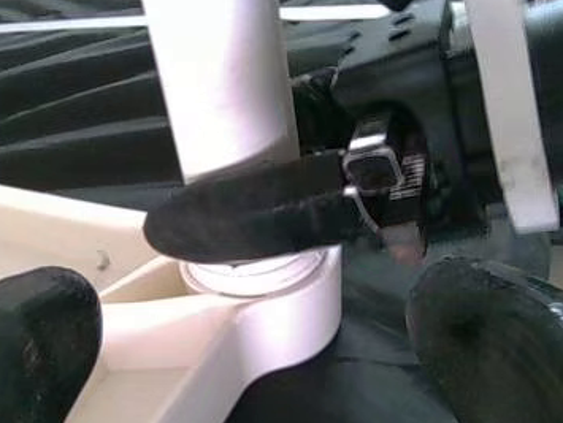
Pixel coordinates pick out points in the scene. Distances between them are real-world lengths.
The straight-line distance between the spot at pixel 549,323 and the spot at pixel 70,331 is 5.9 centimeters.
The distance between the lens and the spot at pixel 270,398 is 22.1 centimeters.
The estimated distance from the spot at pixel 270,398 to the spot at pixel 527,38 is 13.7 centimeters.
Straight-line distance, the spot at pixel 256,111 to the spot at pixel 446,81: 5.3 centimeters.
